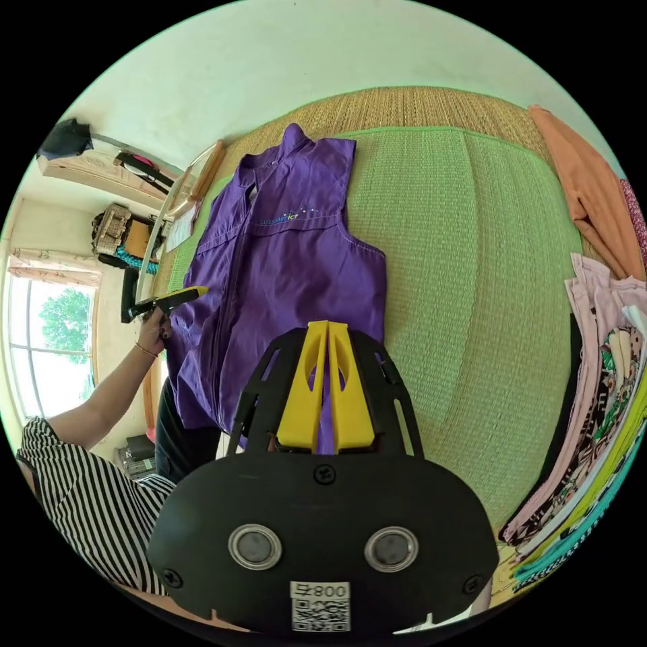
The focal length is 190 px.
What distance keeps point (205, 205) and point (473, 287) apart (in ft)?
2.852

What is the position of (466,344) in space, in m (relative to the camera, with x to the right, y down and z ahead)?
(0.175, 0.019, 0.198)

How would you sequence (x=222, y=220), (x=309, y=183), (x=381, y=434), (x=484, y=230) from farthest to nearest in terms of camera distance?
(x=222, y=220) > (x=309, y=183) > (x=484, y=230) > (x=381, y=434)

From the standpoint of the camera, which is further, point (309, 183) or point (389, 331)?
point (309, 183)

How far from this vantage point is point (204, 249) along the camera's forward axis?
45.8 centimetres

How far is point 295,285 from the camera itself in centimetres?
29.5

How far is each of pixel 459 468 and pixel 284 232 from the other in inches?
19.05

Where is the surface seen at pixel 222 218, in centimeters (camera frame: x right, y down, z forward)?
(-29.1, -31.2, 43.2)

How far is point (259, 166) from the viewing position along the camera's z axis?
0.387 metres

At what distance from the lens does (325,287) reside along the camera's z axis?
0.919 ft

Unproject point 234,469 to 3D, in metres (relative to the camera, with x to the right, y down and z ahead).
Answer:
(-0.027, 0.042, 0.043)

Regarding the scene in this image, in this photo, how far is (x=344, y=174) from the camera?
0.934 ft

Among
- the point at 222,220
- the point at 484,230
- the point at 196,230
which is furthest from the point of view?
the point at 196,230

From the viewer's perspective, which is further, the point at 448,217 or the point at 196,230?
the point at 196,230

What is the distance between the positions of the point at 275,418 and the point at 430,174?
0.380m

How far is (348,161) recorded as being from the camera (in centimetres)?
28.0

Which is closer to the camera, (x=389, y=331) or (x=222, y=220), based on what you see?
(x=389, y=331)

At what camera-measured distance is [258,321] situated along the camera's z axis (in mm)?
321

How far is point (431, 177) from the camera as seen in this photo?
0.221 m

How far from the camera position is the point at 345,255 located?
274 mm

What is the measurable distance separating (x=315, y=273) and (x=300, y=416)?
253mm

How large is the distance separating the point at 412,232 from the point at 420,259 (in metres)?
0.045

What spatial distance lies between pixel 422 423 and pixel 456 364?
0.089m
